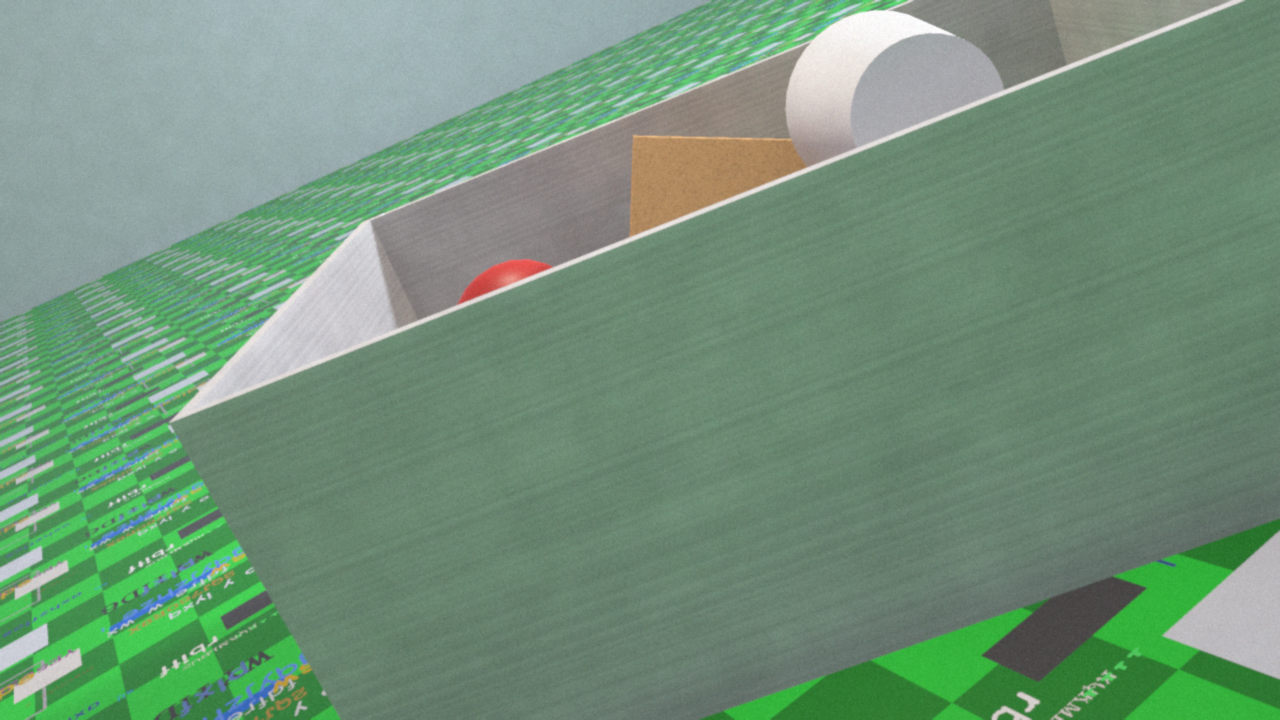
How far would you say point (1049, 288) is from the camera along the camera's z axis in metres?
0.35

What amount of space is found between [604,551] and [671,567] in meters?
0.02

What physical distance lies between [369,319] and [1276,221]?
402 mm

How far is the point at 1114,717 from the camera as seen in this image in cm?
33.2

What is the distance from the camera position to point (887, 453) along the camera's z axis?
0.37m

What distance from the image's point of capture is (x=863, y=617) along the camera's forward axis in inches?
15.44

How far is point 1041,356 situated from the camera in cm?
36.2

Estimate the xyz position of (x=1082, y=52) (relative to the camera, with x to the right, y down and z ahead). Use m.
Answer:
(0.230, -0.160, 0.592)

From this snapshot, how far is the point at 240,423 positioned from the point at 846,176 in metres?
0.20

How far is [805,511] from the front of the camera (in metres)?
0.38

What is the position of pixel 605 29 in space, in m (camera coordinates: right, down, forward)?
(-0.119, -1.137, 3.918)

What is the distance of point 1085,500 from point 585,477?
16.7 cm

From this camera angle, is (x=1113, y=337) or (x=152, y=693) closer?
(x=1113, y=337)

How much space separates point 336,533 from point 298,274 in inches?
58.77

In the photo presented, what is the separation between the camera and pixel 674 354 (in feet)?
1.18

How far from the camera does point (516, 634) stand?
391 mm

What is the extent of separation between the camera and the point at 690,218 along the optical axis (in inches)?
13.58

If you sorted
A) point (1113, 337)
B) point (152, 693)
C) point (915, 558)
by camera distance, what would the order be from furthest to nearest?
1. point (152, 693)
2. point (915, 558)
3. point (1113, 337)

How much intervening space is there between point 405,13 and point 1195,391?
3.52 metres

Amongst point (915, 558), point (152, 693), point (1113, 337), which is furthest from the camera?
point (152, 693)

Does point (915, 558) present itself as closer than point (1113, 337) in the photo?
No

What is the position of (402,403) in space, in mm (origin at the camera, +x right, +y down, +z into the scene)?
(-76, 14, 362)
